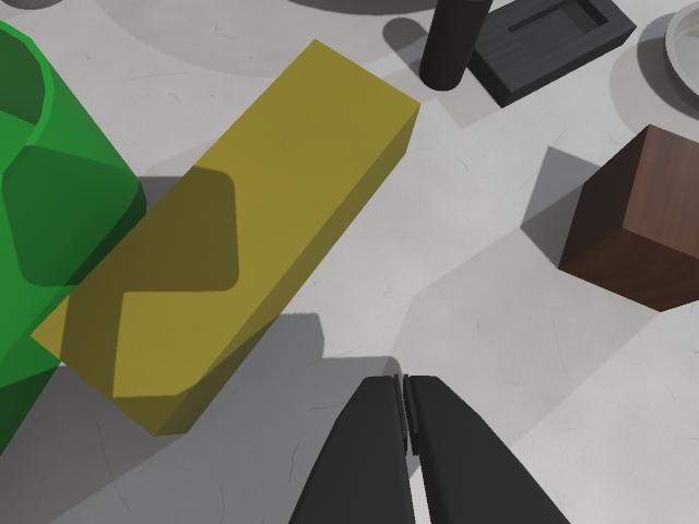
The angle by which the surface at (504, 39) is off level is 0°.
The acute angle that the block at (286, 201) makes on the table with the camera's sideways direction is 55°.
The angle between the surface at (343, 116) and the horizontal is 0°.
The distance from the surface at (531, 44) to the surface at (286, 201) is 15.0 cm.
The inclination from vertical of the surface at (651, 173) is 90°.
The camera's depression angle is 71°.
